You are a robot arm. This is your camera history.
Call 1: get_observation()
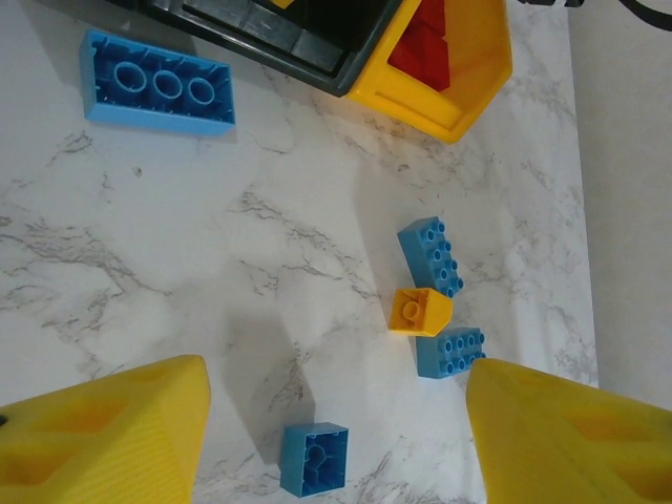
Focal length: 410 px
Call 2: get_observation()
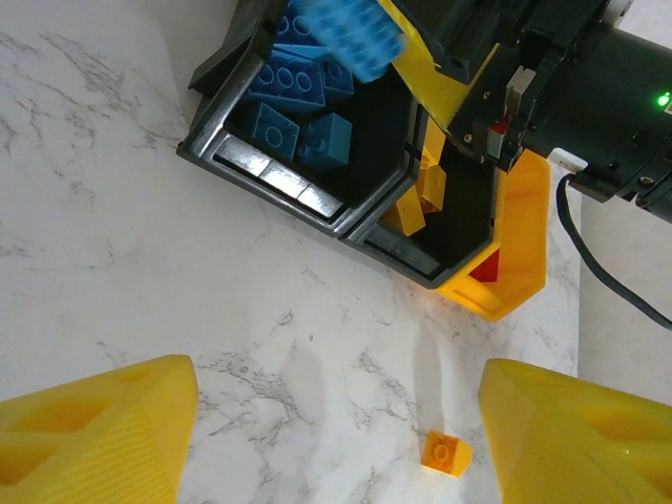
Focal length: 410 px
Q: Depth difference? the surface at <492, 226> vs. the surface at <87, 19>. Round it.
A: about 0.13 m
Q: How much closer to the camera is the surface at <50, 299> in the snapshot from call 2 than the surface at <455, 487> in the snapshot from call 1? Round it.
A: 0.14 m
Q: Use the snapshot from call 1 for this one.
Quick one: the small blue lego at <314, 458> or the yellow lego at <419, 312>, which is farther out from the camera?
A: the yellow lego
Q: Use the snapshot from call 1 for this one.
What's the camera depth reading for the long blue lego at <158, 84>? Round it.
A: about 0.19 m
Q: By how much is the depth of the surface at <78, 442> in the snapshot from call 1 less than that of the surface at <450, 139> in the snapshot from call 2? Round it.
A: 0.18 m
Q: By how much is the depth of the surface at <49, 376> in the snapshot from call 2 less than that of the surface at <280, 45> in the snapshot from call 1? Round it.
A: 0.03 m
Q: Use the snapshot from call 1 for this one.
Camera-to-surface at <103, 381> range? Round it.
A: about 0.08 m
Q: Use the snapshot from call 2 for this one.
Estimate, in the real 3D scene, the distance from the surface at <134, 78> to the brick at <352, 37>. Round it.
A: about 0.12 m
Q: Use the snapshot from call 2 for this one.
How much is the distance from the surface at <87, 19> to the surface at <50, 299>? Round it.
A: about 0.14 m
